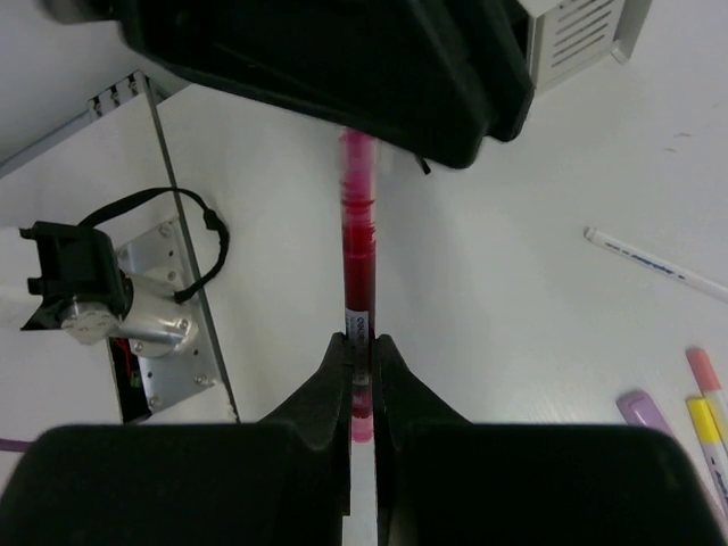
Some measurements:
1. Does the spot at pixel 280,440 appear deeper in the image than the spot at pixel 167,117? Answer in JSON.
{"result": false}
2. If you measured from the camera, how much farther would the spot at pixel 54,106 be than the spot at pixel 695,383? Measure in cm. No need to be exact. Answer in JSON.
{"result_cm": 28}
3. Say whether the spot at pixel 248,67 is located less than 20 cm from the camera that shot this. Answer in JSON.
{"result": true}
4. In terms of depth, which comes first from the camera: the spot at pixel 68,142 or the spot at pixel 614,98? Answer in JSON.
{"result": "spot at pixel 614,98"}
